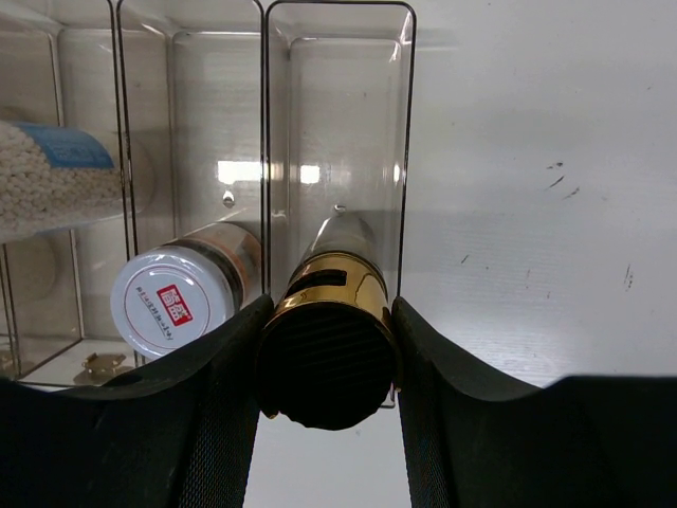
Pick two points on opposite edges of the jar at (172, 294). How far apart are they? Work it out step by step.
Actual span ≈ 9.5 cm
Endpoints: (115, 323), (260, 250)
Span in pixels = √((260 - 115)² + (323 - 250)²) = 162 px
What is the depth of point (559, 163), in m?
0.28
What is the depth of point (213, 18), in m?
0.26
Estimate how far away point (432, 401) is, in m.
0.07
